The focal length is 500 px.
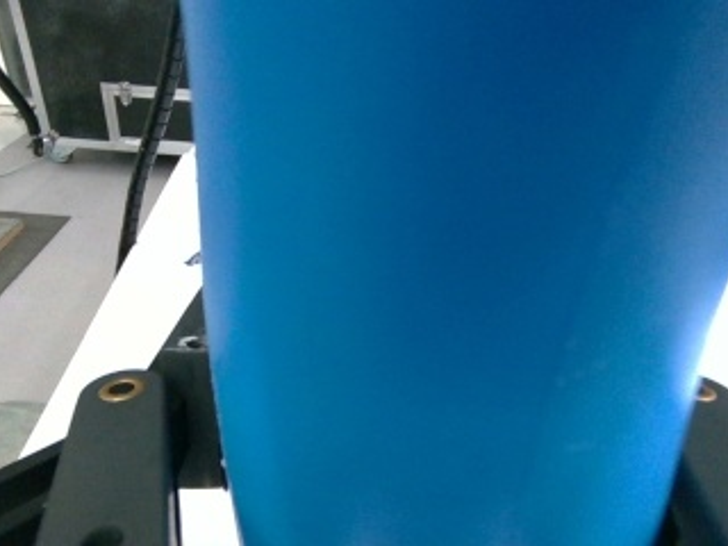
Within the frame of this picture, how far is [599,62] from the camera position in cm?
3.8

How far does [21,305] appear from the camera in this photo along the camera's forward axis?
1226mm

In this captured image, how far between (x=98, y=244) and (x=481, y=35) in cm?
168.1

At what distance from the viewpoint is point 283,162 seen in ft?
0.150

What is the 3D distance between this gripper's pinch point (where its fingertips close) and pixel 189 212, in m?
0.331

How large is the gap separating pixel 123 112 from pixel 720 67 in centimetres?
195.1

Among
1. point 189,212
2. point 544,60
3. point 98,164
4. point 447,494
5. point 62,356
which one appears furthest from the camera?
point 98,164

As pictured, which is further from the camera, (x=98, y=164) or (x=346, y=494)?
(x=98, y=164)

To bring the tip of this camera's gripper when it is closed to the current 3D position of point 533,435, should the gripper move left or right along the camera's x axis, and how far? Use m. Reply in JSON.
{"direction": "right", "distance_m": 0.018}

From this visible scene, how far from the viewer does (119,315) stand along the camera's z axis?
292 mm

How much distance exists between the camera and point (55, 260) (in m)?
1.394

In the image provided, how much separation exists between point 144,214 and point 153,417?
1722mm

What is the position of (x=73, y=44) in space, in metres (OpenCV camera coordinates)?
(-0.961, -0.759, 1.560)

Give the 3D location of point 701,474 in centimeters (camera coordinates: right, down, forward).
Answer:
(4.4, 2.6, 6.7)

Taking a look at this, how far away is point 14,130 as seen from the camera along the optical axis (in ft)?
6.876

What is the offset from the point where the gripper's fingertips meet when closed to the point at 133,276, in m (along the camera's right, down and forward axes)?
(-0.157, -0.004, 0.212)

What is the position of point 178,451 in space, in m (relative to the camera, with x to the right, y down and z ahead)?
(-0.031, 0.030, 0.081)

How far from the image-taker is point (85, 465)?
62 millimetres

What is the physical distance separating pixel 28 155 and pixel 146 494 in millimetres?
2363

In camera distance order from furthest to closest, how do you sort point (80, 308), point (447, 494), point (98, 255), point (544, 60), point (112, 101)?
point (112, 101) → point (98, 255) → point (80, 308) → point (447, 494) → point (544, 60)

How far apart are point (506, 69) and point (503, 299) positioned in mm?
20

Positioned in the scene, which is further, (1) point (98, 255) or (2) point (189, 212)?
(1) point (98, 255)

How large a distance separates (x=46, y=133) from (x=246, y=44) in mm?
2117

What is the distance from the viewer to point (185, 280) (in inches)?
12.86

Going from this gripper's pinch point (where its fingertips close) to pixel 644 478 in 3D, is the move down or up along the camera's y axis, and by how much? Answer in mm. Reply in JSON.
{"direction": "down", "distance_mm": 19}

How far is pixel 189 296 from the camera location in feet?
1.029

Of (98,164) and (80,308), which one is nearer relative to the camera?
(80,308)
